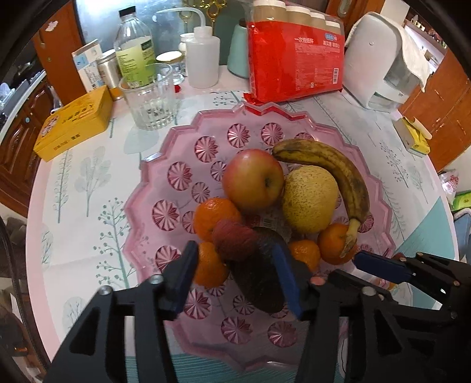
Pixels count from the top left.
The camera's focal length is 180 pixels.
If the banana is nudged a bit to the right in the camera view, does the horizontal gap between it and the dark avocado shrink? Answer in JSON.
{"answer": "no"}

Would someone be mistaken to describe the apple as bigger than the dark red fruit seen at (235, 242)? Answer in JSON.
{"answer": "no"}

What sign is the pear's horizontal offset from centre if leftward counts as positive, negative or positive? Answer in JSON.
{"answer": "negative"}

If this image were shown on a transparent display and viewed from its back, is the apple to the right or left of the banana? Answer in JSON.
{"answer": "right"}

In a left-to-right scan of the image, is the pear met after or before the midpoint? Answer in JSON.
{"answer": "after"}

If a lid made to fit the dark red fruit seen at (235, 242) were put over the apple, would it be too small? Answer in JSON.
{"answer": "yes"}

